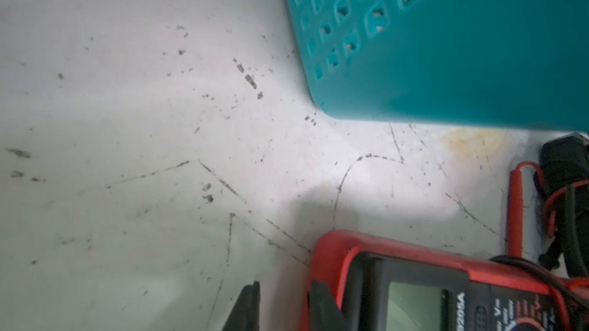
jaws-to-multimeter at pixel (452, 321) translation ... right: 6.7 centimetres; down: 2.0 centimetres; forward: 0.5 centimetres
